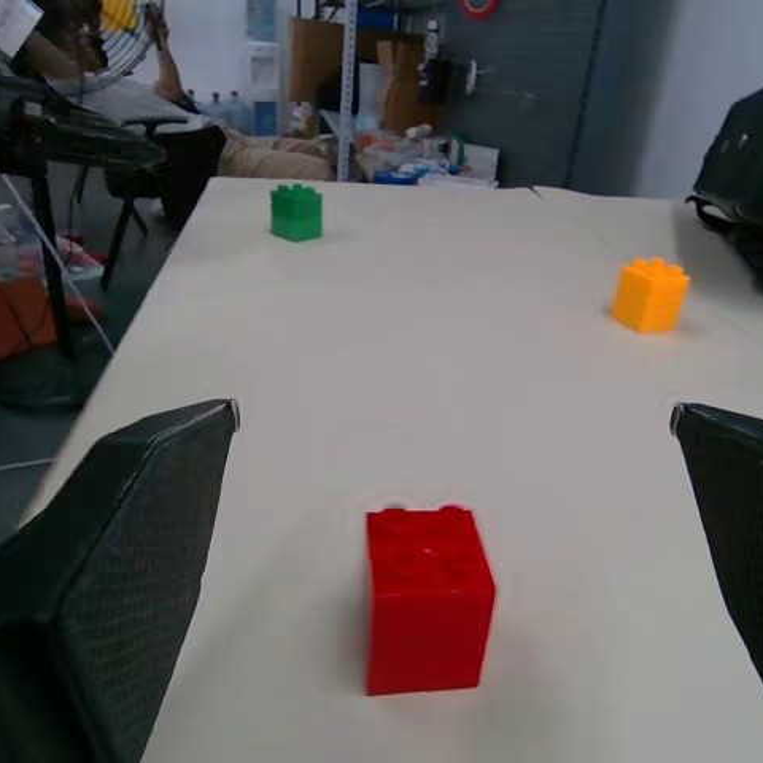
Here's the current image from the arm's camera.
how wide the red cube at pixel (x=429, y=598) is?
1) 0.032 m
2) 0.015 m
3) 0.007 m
1

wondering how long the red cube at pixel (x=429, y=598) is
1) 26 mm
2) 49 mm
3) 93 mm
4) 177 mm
2

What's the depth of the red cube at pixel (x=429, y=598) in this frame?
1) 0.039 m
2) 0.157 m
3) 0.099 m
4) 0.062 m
2

